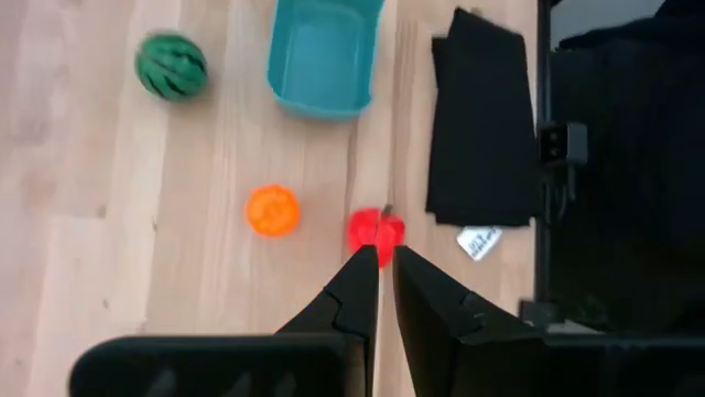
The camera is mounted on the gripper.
### Robot self-check: advance 10cm in gripper direction; still short of the red tomato? (yes/no)
Yes.

### Robot self-check: advance 20cm in gripper direction; still short of the teal tupperware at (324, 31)? (yes/no)
Yes.

### Robot self-check: advance 58cm in gripper direction; still short of the striped green watermelon? (yes/no)
No.

### In the image from the wrist camera, what shift lines the gripper up on the striped green watermelon (cm)?
17.3cm to the left, then 6.6cm up.

### Gripper needs to face the teal tupperware. What's the shift across and up/down (cm)?
4.6cm to the left, then 9.9cm up.

